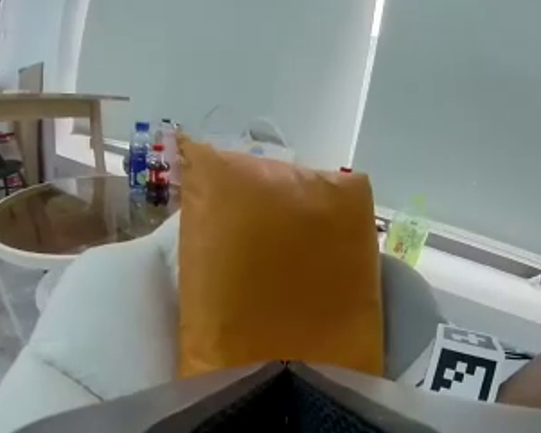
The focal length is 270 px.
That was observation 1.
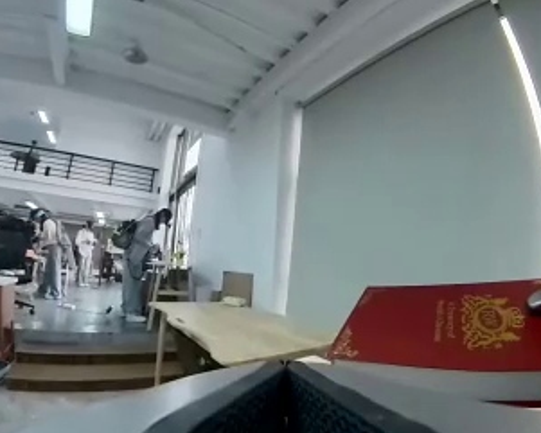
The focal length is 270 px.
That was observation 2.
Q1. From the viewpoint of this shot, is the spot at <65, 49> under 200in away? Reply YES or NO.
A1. YES

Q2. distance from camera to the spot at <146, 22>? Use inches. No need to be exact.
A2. about 71in

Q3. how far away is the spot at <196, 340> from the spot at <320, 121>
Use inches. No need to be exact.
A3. about 72in

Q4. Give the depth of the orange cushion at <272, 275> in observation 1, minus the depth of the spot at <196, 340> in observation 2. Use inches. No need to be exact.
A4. -33in

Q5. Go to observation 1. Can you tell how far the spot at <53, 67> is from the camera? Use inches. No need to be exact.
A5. about 54in

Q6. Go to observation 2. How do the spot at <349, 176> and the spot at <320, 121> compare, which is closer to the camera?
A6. the spot at <349, 176>

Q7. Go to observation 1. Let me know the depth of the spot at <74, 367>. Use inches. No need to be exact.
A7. about 10in

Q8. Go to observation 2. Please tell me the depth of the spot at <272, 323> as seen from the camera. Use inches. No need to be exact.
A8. about 59in

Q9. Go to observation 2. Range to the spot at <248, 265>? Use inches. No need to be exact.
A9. about 96in

